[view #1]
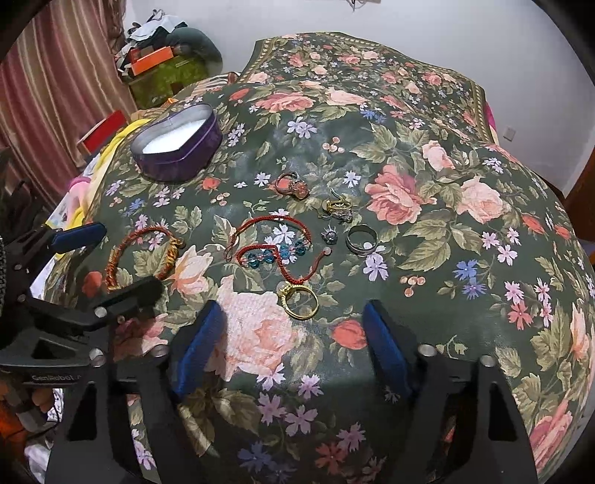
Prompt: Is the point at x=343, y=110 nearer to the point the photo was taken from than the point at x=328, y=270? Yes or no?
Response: No

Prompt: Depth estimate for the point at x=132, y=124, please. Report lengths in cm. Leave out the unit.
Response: 37.6

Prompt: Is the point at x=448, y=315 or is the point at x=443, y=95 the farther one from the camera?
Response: point at x=443, y=95

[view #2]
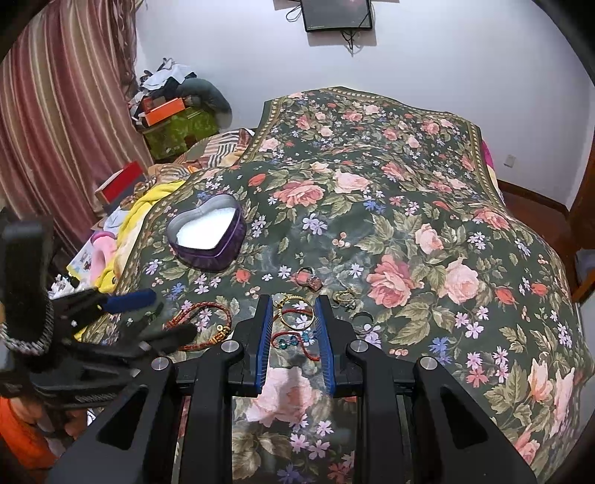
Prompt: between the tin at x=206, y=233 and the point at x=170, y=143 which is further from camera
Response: point at x=170, y=143

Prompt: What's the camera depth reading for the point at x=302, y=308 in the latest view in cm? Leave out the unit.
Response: 20.3

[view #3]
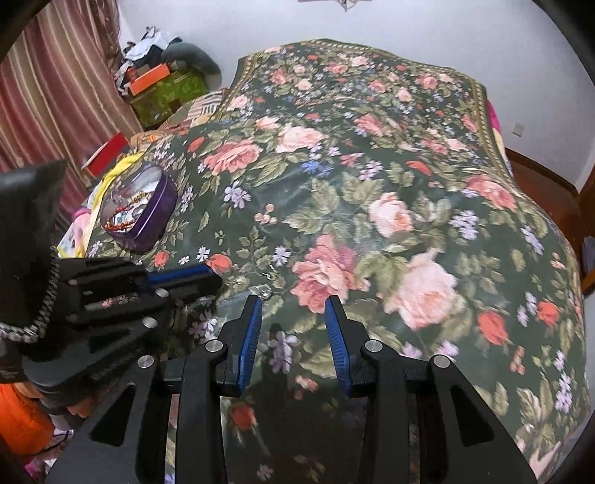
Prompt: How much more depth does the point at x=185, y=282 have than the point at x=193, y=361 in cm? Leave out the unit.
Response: 7.1

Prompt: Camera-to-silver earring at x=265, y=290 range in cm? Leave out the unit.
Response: 16.5

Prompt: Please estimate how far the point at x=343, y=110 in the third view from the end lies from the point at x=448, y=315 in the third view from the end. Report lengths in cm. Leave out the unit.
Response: 19.5

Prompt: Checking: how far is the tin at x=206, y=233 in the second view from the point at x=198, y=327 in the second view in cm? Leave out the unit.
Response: 10.7

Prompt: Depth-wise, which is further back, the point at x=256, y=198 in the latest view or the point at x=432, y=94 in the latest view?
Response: point at x=432, y=94 in the latest view

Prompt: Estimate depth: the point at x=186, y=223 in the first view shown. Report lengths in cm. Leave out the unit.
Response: 15.8

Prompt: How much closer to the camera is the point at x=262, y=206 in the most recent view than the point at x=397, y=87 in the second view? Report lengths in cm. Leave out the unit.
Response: 84.5

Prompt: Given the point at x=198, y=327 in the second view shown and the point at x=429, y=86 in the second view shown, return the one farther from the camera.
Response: point at x=429, y=86 in the second view shown

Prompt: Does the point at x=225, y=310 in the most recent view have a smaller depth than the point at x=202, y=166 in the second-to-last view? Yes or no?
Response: Yes

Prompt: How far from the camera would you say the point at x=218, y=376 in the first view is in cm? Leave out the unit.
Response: 10.0

